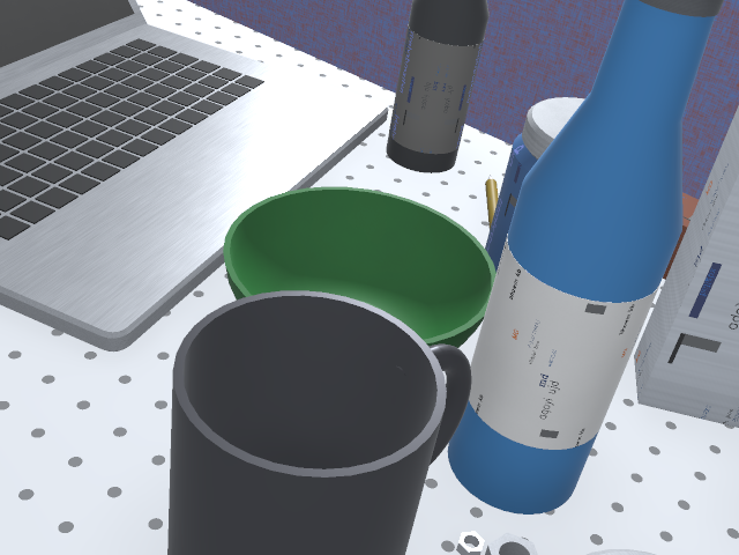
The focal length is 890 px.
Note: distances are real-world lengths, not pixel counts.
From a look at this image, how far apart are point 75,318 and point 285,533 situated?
0.666 feet

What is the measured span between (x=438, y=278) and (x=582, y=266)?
0.565 ft

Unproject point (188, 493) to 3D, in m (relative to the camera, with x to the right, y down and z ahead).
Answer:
(-0.055, 0.066, 0.276)

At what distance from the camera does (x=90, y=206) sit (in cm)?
49.9

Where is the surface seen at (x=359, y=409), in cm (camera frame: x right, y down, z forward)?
(-0.4, 5.0, 33.9)

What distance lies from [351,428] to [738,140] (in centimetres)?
20.8

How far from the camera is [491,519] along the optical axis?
1.229ft

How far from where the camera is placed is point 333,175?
594mm

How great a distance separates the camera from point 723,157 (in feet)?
1.311

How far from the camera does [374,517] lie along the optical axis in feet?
0.881

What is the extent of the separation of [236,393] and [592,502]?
6.67 inches

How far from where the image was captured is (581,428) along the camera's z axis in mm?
353

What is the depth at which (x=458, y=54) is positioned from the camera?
56.7 cm

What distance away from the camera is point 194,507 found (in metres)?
0.276

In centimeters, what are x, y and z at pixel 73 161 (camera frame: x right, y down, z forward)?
(-17.5, -6.9, 53.3)

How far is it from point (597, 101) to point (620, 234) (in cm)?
4.5

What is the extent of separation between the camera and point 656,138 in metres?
0.291
